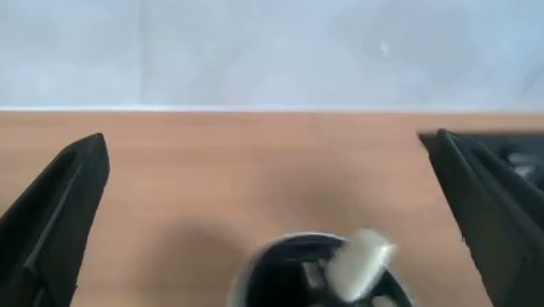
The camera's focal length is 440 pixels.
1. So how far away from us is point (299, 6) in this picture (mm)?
approx. 723 millimeters
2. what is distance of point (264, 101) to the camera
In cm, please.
approx. 84.4 centimeters
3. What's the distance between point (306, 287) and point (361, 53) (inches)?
approx. 22.7 inches
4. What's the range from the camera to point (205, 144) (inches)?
approx. 28.3 inches
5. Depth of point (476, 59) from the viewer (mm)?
approx. 903 millimeters
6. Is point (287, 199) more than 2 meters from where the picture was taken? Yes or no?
no
